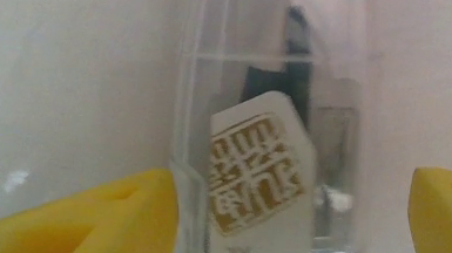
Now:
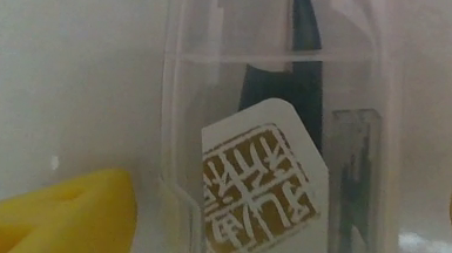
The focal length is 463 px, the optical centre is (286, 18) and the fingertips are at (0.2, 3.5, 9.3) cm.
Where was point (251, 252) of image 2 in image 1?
[248, 223]
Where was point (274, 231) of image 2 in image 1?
[268, 205]
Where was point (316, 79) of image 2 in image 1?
[306, 78]
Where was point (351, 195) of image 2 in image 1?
[331, 180]
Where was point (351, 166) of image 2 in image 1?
[332, 156]
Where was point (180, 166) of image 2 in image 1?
[191, 148]
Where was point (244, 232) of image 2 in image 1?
[243, 206]
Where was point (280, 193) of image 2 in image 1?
[274, 173]
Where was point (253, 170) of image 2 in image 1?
[253, 152]
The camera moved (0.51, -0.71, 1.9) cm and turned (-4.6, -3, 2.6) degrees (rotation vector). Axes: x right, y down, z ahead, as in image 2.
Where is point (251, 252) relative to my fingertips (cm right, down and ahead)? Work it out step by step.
Same point in image 1: (248, 223)
Lens distortion: small
Without the rotation = (248, 223) rotated by (4.6, 3, -2.6) degrees = (281, 180)
Parallax in y = 180 - 252 = -72 px
Pixels from centre = 180 - 18 = 162 px
Depth = (focal length * move down - pixels from centre * move ahead) / parallax = (463 * (-0.71) - 162 * 1.9) / (-72) = (-328.73 - 307.8) / (-72) = -636.53 / (-72) = 8.8 cm
Right of the camera = (x - centre x) * depth / focal length = (251 - 286) * 8.8 / 463 = -0.7 cm
Down from the camera = (y - centre y) * depth / focal length = (252 - 18) * 8.8 / 463 = 4.4 cm
From the fingertips = (right, down, depth) - fingertips = (-0.7, 4.4, 8.8) - (0.2, 3.5, 9.3) = (-0.9, 0.9, -0.5) cm
Is that point where the fingertips would close? yes
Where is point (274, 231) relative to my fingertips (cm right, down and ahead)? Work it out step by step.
Same point in image 1: (268, 205)
Lens distortion: small
Without the rotation = (268, 205) rotated by (4.6, 3, -2.6) degrees = (300, 163)
Parallax in y = 163 - 231 = -68 px
Pixels from centre = 163 - 18 = 145 px
Depth = (focal length * move down - pixels from centre * move ahead) / parallax = (463 * (-0.71) - 145 * 1.9) / (-68) = (-328.73 - 275.5) / (-68) = -604.23 / (-68) = 8.9 cm
Right of the camera = (x - centre x) * depth / focal length = (274 - 286) * 8.9 / 463 = -0.2 cm
Down from the camera = (y - centre y) * depth / focal length = (231 - 18) * 8.9 / 463 = 4.1 cm
From the fingertips = (right, down, depth) - fingertips = (-0.2, 4.1, 8.9) - (0.2, 3.5, 9.3) = (-0.4, 0.6, -0.4) cm
Is that point where the fingertips would close? yes
